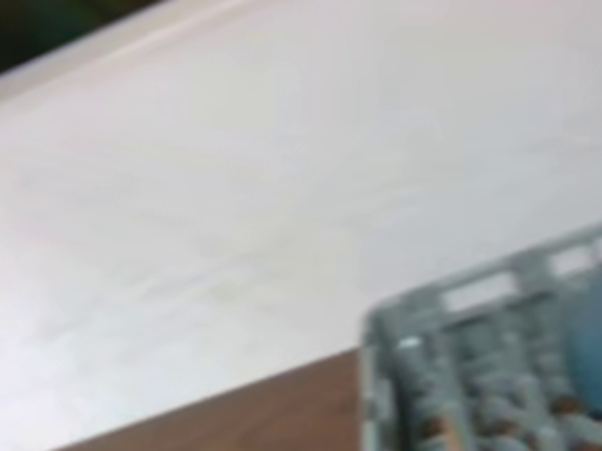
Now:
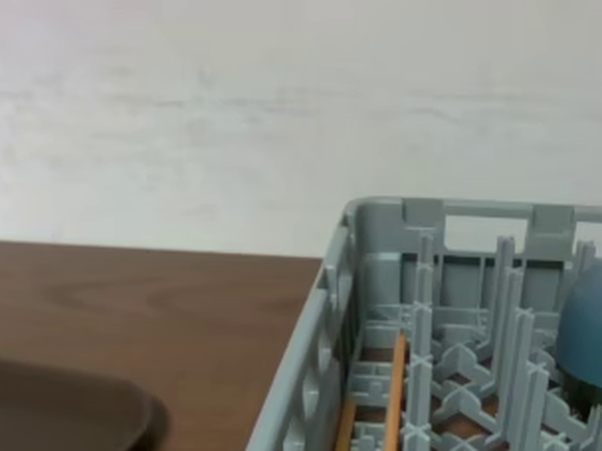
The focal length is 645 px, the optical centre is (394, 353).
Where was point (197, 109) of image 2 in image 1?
[213, 276]
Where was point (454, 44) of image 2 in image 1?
[394, 145]
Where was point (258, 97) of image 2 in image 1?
[257, 248]
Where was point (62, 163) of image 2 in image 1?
[128, 356]
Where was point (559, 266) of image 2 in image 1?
[551, 295]
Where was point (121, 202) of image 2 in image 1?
[184, 367]
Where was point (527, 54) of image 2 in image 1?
[456, 127]
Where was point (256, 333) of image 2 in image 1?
[332, 441]
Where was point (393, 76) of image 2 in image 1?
[355, 188]
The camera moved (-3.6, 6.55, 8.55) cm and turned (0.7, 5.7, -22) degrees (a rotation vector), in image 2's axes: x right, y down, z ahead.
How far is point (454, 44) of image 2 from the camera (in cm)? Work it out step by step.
Same point in image 1: (394, 145)
Lens distortion: small
Without the rotation = (394, 145) rotated by (-0.7, -5.7, 22) degrees = (408, 157)
Parallax in y = 157 − 44 = 113 px
Pixels from centre = 157 − 353 = -196 px
Depth = (focal length × move down − pixels from centre × move ahead) ÷ parallax = (645 × 6.55 − (-196) × 8.55) ÷ 113 = (4224.75 − (-1675.8)) ÷ 113 = 5900.55 ÷ 113 = 52.2 cm
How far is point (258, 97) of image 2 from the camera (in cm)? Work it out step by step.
Same point in image 1: (257, 248)
Lens distortion: small
Without the rotation = (257, 248) rotated by (-0.7, -5.7, 22) degrees = (240, 197)
Parallax in y = 197 − 97 = 100 px
Pixels from centre = 197 − 353 = -156 px
Depth = (focal length × move down − pixels from centre × move ahead) ÷ parallax = (645 × 6.55 − (-156) × 8.55) ÷ 100 = (4224.75 − (-1333.8)) ÷ 100 = 5558.55 ÷ 100 = 55.6 cm
